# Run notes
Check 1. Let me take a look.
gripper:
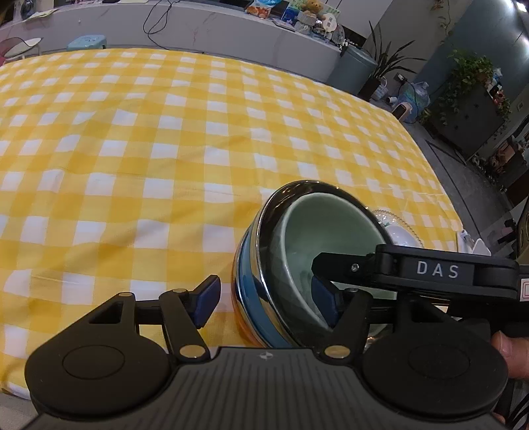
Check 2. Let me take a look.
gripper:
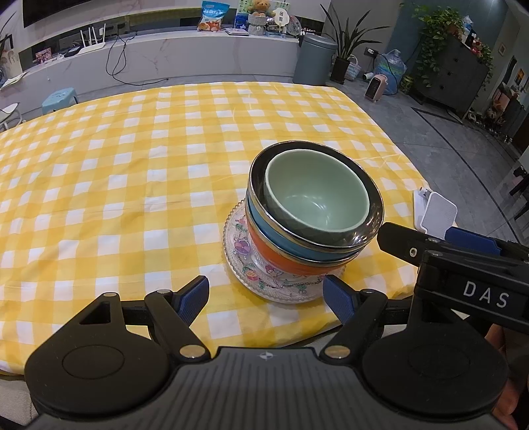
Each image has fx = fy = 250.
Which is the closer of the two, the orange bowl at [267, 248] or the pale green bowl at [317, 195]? the orange bowl
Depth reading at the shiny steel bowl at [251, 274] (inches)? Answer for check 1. 4.9 inches
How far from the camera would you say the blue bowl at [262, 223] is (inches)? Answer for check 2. 7.8 inches
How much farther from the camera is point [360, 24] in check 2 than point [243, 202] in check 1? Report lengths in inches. 49.0 inches
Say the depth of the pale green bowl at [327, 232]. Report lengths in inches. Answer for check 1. 7.0 inches
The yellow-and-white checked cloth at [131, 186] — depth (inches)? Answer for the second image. 12.7 inches
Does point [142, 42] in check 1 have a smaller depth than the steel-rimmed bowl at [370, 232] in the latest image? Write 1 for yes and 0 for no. 0
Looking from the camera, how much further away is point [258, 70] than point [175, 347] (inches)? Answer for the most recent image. 61.0 inches
